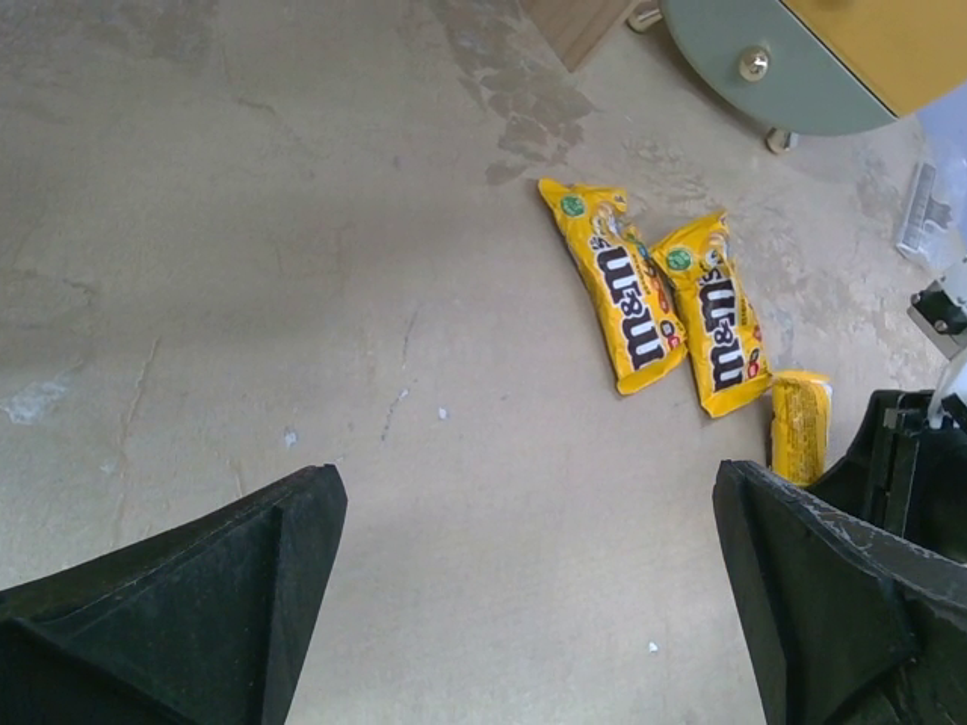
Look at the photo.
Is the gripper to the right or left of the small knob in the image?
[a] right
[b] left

b

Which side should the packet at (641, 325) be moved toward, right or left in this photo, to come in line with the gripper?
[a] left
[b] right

a

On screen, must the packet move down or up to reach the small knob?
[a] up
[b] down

a

